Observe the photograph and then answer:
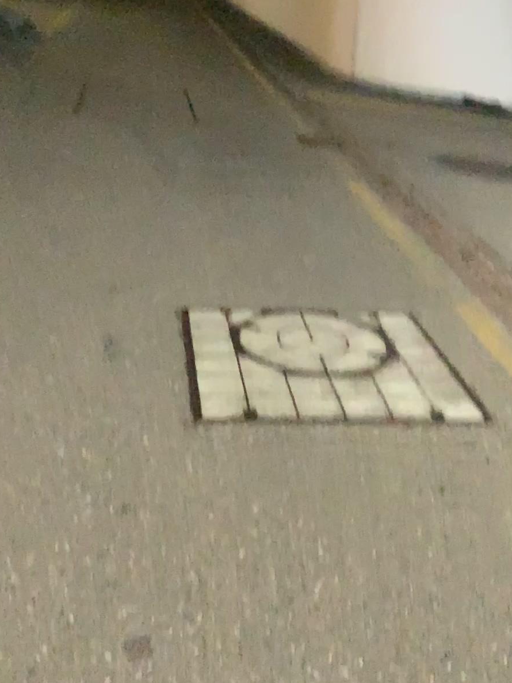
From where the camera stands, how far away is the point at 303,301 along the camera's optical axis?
178 inches

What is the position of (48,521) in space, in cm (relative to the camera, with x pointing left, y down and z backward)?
(60, 52, -272)

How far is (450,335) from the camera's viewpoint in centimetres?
422

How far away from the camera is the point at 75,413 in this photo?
3331 mm

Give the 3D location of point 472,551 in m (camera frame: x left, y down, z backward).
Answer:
(-0.63, 0.61, -2.73)

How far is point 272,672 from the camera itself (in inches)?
88.1

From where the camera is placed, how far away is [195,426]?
3313 mm

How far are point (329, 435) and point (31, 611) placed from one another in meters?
1.30

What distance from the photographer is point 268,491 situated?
2.96 m

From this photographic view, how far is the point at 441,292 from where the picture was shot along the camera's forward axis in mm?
4763

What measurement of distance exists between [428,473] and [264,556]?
2.42ft

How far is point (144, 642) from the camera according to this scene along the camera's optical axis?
2.30m

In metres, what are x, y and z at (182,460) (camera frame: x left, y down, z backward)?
(0.24, 0.39, -3.10)

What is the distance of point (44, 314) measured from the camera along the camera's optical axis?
414cm
